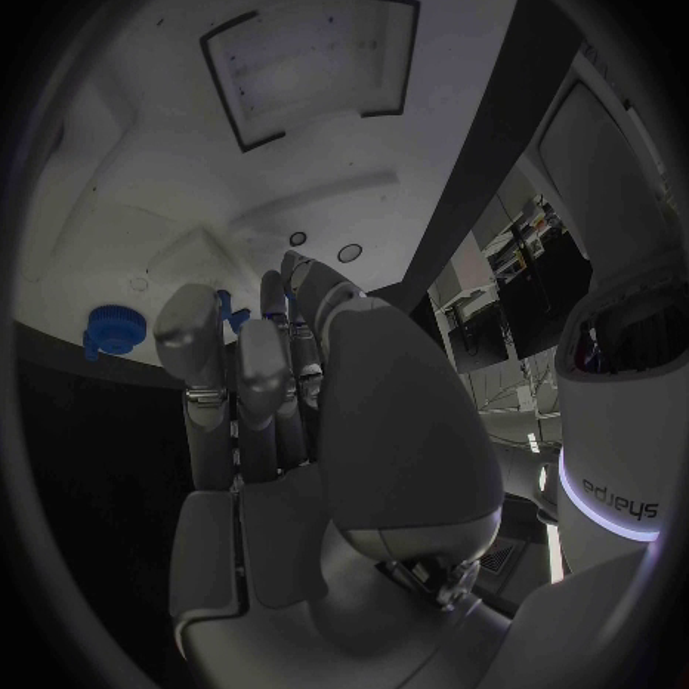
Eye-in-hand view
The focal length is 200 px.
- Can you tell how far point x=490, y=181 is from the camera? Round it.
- Around 0.13 m.
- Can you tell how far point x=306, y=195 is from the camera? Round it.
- Around 0.10 m.
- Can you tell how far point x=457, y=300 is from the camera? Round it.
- Around 1.40 m.
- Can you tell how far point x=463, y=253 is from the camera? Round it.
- Around 1.25 m.
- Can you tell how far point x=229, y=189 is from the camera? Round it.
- Around 0.08 m.
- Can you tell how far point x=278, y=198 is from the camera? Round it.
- Around 0.10 m.
